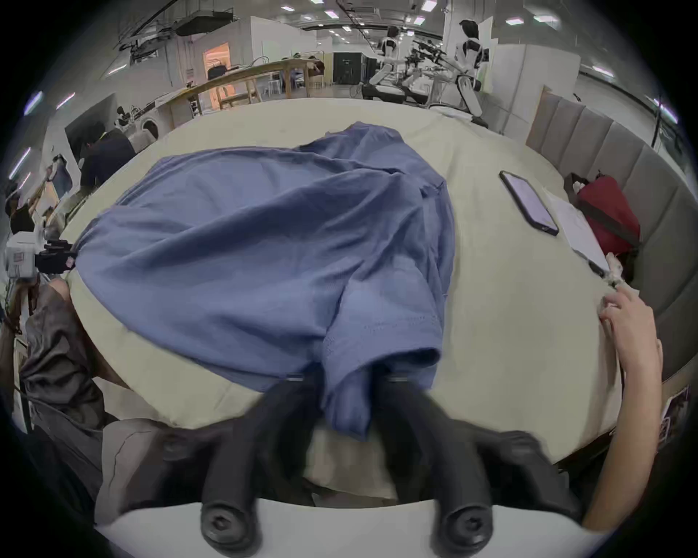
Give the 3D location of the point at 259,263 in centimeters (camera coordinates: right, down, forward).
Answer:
(-6.4, -1.1, 13.8)

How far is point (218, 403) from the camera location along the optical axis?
0.103 m

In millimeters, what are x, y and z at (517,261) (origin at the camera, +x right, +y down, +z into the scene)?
(187, -20, 179)

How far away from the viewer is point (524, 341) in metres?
0.129

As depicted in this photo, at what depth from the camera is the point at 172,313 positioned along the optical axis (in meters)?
0.111

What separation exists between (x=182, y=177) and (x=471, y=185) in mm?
431

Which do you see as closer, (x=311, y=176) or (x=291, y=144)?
(x=311, y=176)

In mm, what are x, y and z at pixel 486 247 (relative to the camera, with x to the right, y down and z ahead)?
(146, -33, 186)

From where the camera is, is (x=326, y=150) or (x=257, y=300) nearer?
(x=257, y=300)

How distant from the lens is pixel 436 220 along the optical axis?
0.164 metres

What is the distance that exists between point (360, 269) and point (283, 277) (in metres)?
0.051

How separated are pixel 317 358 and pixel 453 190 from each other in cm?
26.7

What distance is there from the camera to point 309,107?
1.832 feet

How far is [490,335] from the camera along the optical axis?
13.4 cm

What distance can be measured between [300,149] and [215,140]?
1.105 feet

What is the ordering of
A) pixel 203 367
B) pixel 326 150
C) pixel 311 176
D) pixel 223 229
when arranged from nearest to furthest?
pixel 203 367
pixel 223 229
pixel 311 176
pixel 326 150

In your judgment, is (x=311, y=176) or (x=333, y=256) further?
(x=311, y=176)

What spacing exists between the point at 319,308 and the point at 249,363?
5.2cm

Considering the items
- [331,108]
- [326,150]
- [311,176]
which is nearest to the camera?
[311,176]

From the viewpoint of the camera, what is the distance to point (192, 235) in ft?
0.438

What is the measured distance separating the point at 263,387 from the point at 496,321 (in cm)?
17.6

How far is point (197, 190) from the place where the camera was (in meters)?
0.191

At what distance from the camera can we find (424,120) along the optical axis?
49.5 centimetres
